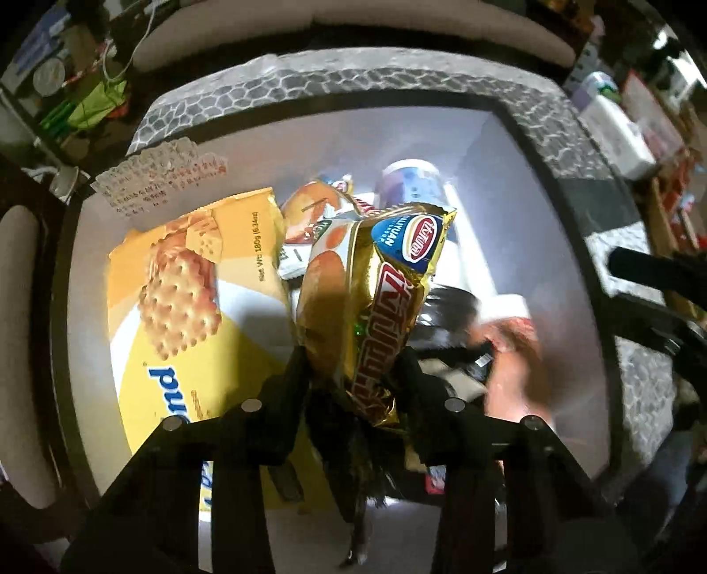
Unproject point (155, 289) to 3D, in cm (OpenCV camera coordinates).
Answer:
(-12.9, 0.3, 14.6)

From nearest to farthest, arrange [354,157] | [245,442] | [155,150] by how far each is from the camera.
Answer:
1. [245,442]
2. [155,150]
3. [354,157]

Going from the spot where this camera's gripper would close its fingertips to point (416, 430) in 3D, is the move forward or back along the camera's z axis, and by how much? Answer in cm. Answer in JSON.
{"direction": "back", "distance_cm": 5.5}

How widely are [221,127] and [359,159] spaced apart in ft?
0.354

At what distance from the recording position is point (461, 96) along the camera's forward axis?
149 millimetres

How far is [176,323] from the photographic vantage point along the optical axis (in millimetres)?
141

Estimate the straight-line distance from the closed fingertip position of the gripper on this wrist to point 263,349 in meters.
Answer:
0.050

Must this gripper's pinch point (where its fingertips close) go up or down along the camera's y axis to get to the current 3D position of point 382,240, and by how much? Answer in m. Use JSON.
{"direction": "up", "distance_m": 0.051}

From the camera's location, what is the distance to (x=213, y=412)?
0.130 metres

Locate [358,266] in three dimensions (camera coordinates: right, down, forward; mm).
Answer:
(2, -6, 97)

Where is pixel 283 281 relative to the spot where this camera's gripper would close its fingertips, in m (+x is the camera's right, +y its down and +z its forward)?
(-0.041, -0.037, 0.030)

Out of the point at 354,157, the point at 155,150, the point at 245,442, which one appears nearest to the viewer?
the point at 245,442

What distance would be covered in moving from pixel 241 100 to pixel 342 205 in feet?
0.899

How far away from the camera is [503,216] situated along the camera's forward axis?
191 mm

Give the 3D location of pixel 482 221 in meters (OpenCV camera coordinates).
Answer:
(0.118, -0.058, 0.224)

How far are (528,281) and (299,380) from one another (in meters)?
0.178

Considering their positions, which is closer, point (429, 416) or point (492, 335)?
point (429, 416)

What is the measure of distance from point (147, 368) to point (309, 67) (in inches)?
16.80

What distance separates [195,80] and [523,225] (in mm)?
510

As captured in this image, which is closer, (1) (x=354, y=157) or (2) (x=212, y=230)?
(2) (x=212, y=230)

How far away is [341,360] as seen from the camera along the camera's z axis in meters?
0.102

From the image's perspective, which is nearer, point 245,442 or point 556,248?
point 245,442

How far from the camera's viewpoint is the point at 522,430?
6.3 cm

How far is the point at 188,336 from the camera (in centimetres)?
14.0

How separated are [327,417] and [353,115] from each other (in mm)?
177

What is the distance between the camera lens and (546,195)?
139 mm

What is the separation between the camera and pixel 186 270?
0.151 meters
